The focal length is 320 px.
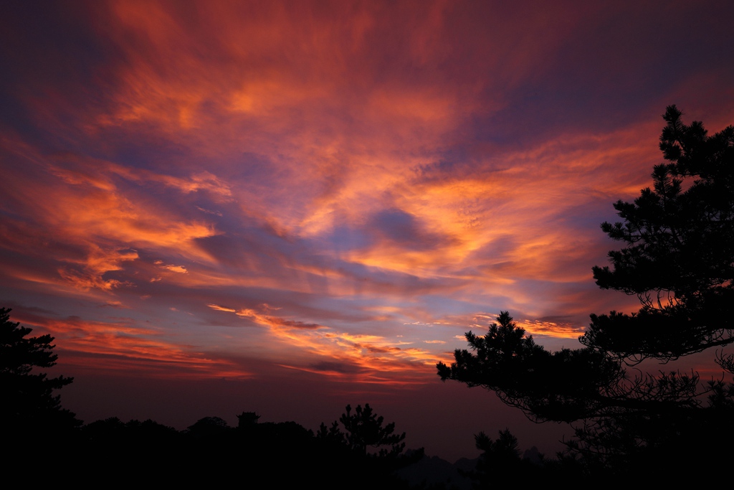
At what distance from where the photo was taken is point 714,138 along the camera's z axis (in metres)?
10.3

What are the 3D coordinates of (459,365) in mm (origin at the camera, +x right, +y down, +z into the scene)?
(3290, 4268, 11414)

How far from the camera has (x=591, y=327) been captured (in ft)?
37.0

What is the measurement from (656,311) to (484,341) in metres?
5.47

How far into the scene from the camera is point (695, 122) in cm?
1075

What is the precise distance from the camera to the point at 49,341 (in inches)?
1139

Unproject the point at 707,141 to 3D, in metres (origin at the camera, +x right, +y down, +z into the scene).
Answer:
(10.93, -3.32, 10.35)

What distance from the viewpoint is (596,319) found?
11133 millimetres

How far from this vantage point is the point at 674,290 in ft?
34.9

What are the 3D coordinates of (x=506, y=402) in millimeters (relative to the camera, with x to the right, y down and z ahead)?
(4802, 5407, 11094)

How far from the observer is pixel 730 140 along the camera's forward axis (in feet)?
33.3

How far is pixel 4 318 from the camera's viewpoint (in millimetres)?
27219

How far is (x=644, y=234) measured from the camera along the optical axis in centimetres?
1178

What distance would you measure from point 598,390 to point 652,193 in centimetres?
717
